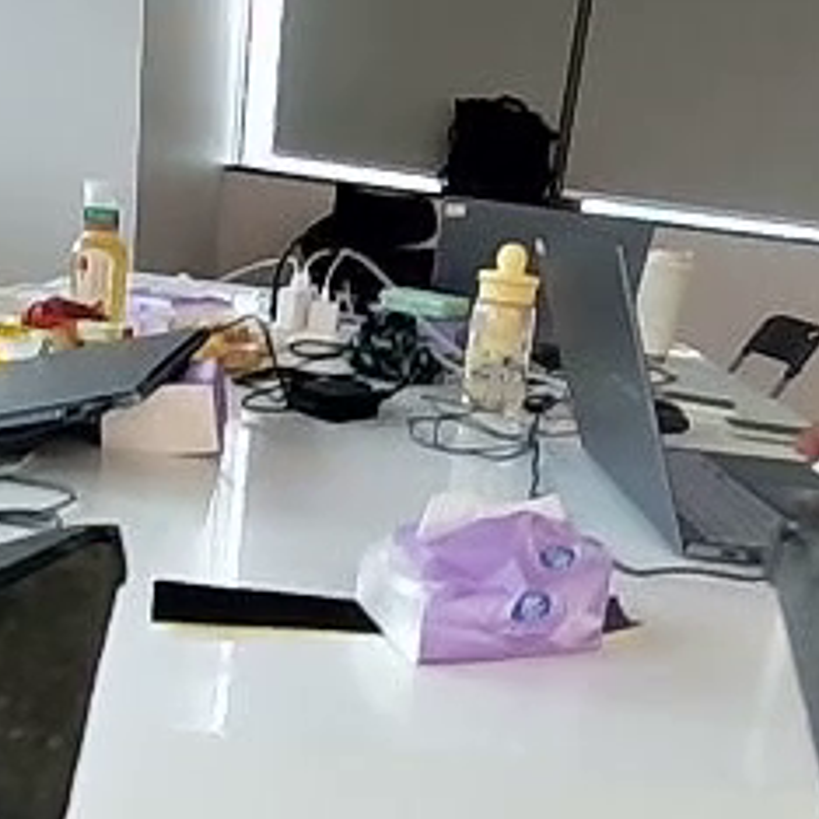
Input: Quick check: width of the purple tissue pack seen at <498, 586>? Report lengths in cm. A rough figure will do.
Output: 9 cm.
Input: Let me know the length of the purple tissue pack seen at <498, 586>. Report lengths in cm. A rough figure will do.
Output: 15 cm.
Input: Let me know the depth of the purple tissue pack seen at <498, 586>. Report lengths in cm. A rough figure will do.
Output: 58 cm.
